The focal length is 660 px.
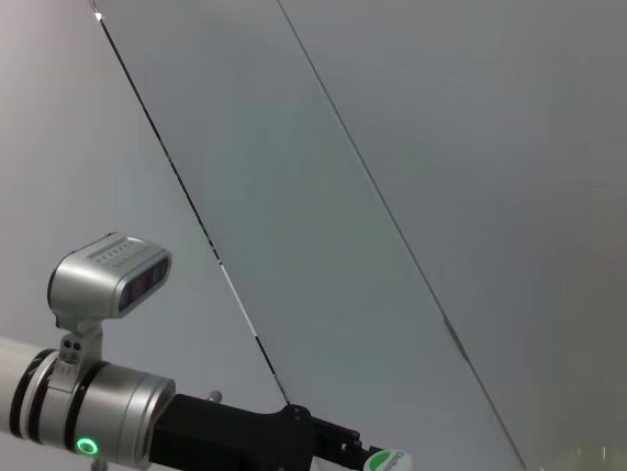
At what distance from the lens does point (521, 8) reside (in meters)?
0.516

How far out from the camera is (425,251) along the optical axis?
68.0cm

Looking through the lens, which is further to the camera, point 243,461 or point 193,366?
point 193,366

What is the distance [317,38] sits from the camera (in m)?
0.703

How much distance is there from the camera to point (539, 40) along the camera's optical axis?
1.680 feet

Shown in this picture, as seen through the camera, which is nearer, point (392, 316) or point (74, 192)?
point (392, 316)

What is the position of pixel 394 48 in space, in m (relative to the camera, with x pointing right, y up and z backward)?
(0.076, 0.176, -0.625)

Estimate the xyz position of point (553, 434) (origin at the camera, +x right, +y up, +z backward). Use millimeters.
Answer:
(225, -186, -627)

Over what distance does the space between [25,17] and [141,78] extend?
186mm

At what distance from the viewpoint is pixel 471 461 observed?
72.7 cm

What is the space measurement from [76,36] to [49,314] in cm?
43.9

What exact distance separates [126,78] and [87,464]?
57.7 centimetres

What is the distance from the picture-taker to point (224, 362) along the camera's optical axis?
98.0cm

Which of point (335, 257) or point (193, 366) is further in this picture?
point (193, 366)

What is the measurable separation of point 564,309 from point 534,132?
155 mm

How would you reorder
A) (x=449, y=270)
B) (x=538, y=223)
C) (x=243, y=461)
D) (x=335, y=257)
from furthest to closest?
(x=335, y=257)
(x=449, y=270)
(x=538, y=223)
(x=243, y=461)

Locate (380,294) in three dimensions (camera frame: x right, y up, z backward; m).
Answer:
(0.076, -0.068, -0.758)

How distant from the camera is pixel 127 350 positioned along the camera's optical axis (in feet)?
3.007

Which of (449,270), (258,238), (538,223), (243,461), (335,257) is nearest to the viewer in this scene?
(243,461)

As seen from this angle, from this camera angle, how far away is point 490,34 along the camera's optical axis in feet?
1.783

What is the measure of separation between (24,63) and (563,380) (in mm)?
839

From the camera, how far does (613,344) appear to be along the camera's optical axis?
54.9 cm

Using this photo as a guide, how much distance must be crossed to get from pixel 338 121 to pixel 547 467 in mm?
398
